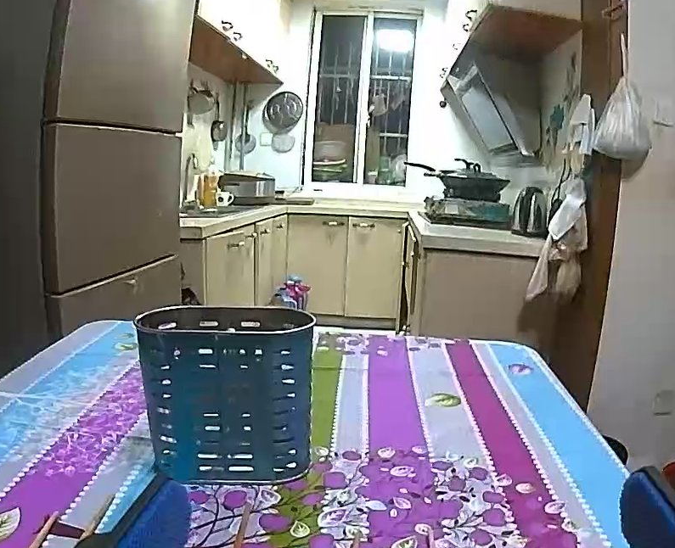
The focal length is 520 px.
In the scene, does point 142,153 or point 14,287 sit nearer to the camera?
point 14,287

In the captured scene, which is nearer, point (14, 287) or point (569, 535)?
point (569, 535)

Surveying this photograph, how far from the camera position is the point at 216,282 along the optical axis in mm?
2078

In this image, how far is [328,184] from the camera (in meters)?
3.825

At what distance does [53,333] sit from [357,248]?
2465mm

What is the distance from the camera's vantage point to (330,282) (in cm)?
340.6

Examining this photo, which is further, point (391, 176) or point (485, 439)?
point (391, 176)

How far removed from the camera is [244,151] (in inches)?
145.29

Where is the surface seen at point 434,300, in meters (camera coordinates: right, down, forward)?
(0.345, 0.094, 1.838)

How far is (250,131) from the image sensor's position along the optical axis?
366.0 cm

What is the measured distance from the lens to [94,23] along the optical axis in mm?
952

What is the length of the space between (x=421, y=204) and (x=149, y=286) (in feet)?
8.182

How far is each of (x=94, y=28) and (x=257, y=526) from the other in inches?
41.42

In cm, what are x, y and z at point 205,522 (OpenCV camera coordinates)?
(-11.0, 19.2, 37.0)

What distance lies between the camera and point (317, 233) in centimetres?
335.7

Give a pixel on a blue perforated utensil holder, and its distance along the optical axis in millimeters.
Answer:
(226,404), 411 millimeters

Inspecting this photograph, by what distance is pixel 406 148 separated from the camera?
378.1 centimetres

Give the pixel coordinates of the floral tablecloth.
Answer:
(540, 539)

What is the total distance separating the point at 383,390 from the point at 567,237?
116.3 centimetres
